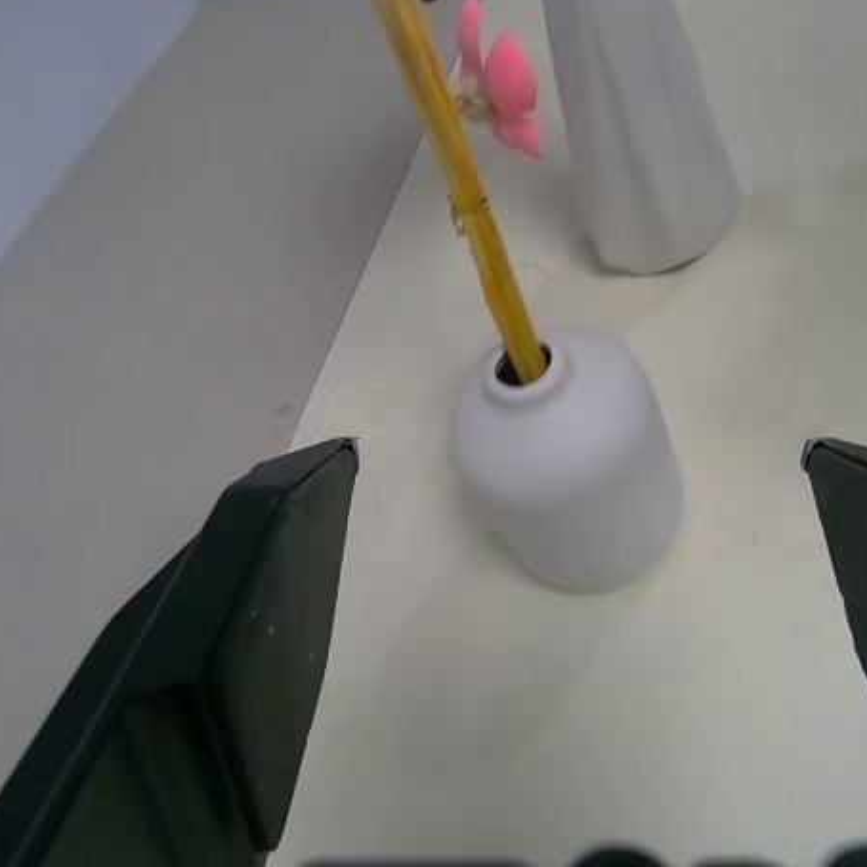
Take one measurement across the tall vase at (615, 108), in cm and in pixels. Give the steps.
Physical size ~ 6.0 cm
Endpoints: (566, 124), (699, 83)
Apparent size = sqrt((699 - 566)**2 + (124 - 83)**2) = 139 px
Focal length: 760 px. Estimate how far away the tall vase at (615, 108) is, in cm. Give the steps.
Distance = focal length * physical size / apparent size = 760 * 6.0 / 139 = 32.8 cm
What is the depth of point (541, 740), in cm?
25.4
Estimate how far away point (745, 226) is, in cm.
36.1
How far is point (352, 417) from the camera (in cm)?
37.6
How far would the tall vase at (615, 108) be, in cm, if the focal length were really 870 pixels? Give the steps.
Distance = focal length * physical size / apparent size = 870 * 6.0 / 139 = 37.6 cm
